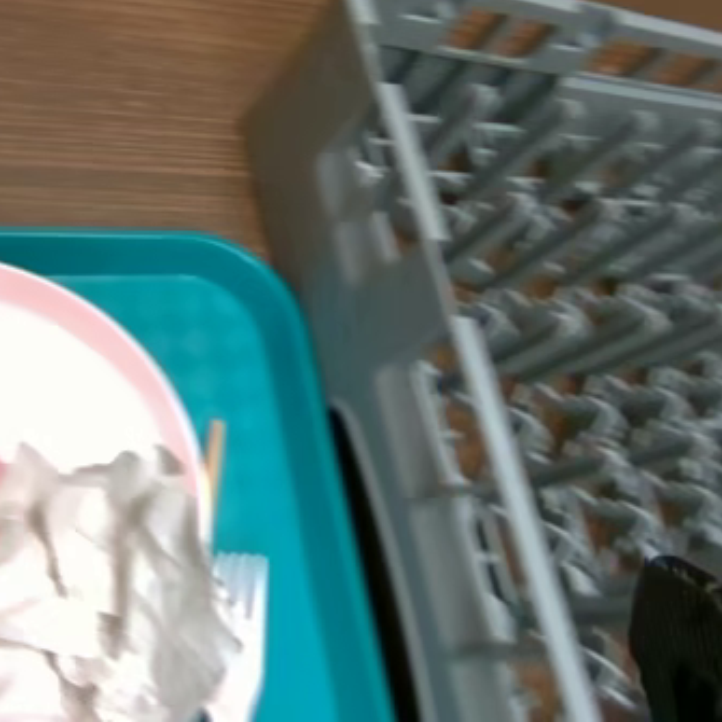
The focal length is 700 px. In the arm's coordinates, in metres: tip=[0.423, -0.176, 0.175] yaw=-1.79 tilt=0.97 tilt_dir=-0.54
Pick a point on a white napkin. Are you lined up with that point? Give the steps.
White napkin: at (100, 643)
Spot straight below the gripper: (139, 619)
Error right in the picture ≈ -0.008 m
Error up in the picture ≈ -0.006 m
Picture right, in the arm's axes = (cos(yaw), sin(yaw)) = (cos(-1.79), sin(-1.79)) = (-0.217, -0.976)
Picture up, in the arm's axes = (-sin(yaw), cos(yaw)) = (0.976, -0.217)
Move = error right * picture right + error up * picture up = -0.008 * (-0.217, -0.976) + (-0.006) * (0.976, -0.217) = (-0.004, 0.009) m
Target = tip + move = (0.423, -0.176) + (-0.004, 0.009) = (0.419, -0.167) m
Length of the move = sqrt((-0.004)^2 + 0.009^2) = 0.010 m
Lined up (within 0.02 m)? 0.010 < 0.02, so yes
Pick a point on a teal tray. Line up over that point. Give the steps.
Teal tray: at (186, 289)
Spot straight below the gripper: (139, 619)
Error right in the picture ≈ 0.023 m
Error up in the picture ≈ 0.138 m
Picture right, in the arm's axes = (cos(yaw), sin(yaw)) = (cos(-1.79), sin(-1.79)) = (-0.217, -0.976)
Picture up, in the arm's axes = (-sin(yaw), cos(yaw)) = (0.976, -0.217)
Move = error right * picture right + error up * picture up = 0.023 * (-0.217, -0.976) + 0.138 * (0.976, -0.217) = (0.130, -0.052) m
Target = tip + move = (0.423, -0.176) + (0.130, -0.052) = (0.553, -0.228) m
Length of the move = sqrt(0.130^2 + (-0.052)^2) = 0.140 m
Lined up to begin with (within 0.02 m)? 0.140 >= 0.02, so no
